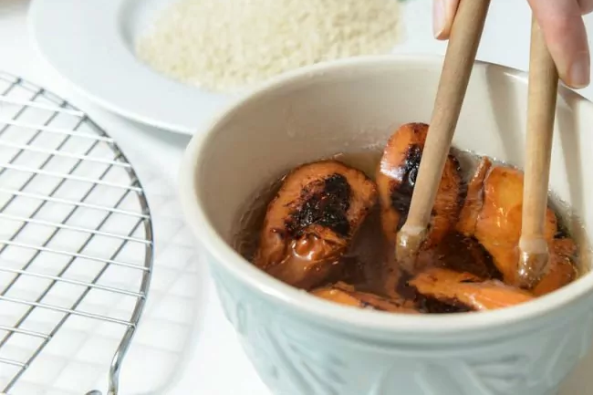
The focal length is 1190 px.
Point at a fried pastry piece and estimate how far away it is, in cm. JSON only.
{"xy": [313, 222], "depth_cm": 41.6}
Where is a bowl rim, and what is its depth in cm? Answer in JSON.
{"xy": [408, 321], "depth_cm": 32.9}
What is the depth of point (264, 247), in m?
0.407
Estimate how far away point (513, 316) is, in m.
0.331
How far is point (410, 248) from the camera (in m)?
0.408
